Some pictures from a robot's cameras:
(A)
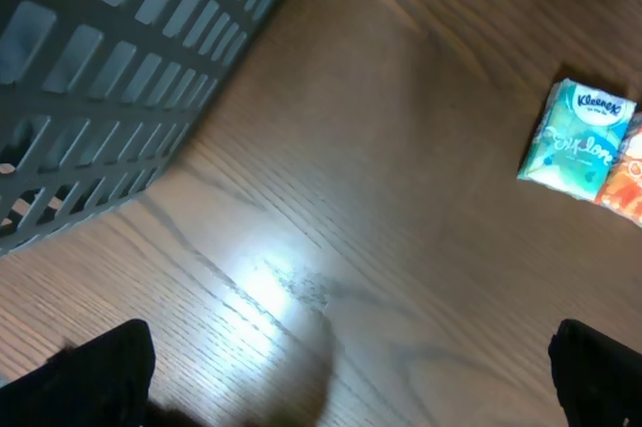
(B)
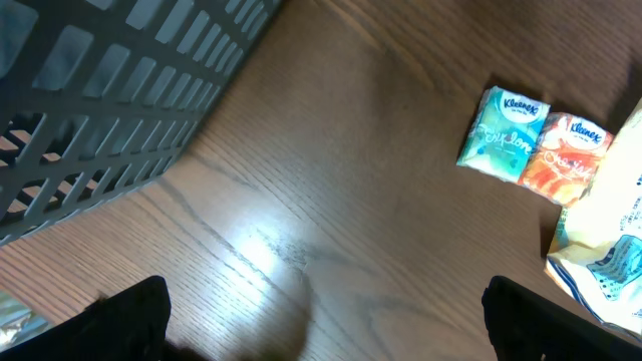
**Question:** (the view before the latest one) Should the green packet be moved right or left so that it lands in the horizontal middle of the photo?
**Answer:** Left.

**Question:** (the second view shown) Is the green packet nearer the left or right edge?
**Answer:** Left.

